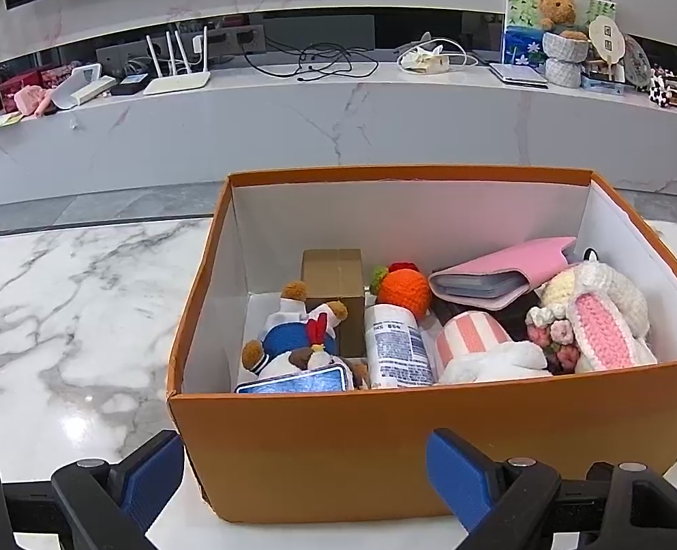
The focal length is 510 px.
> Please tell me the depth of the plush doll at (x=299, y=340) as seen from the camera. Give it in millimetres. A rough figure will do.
267mm
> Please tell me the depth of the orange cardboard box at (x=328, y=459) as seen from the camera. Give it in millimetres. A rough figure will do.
211mm
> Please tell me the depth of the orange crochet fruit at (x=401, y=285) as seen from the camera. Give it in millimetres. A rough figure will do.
351mm
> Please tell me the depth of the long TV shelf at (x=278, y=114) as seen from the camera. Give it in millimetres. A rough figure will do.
1407mm
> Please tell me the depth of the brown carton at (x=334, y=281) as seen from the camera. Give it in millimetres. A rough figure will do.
326mm
